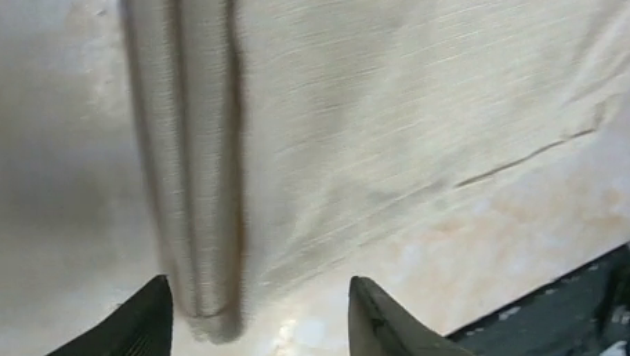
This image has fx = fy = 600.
What is the Euclidean distance between the point at (554, 124) and the point at (444, 188), in cm? Tell me briefly.
Answer: Around 7.7 cm, point to point.
i need the depth for the point at (365, 320)
Give it in cm. Tell me briefly.
Answer: Its depth is about 11.8 cm.
The point at (471, 148) and the point at (437, 276): distance, in cm? Tell me briefly.
Answer: 6.0 cm
